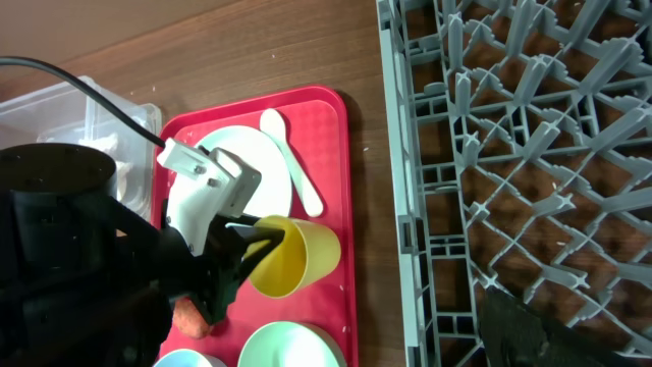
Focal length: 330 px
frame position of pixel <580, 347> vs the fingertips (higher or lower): lower
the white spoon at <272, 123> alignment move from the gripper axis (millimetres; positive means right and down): (-65, 35)
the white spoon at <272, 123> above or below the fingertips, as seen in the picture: above
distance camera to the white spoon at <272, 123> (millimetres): 419
